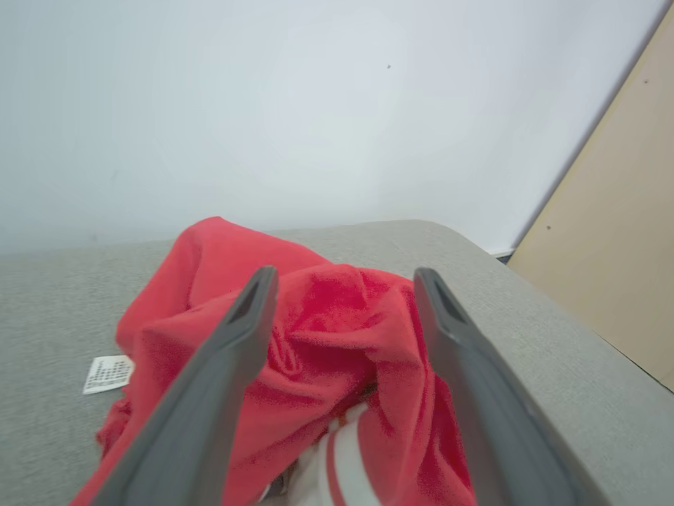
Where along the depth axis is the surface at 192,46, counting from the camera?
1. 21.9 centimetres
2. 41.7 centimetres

2

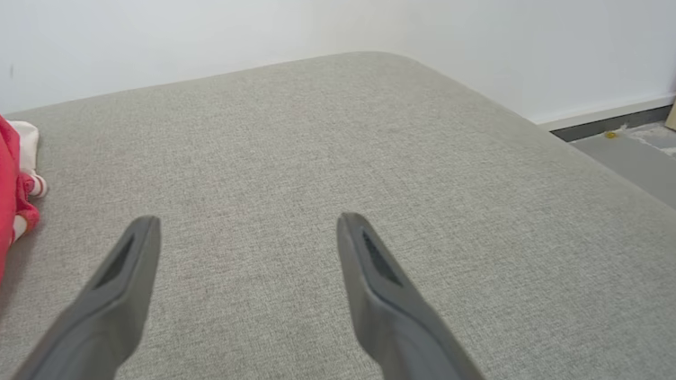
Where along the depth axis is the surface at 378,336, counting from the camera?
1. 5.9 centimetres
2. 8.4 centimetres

2

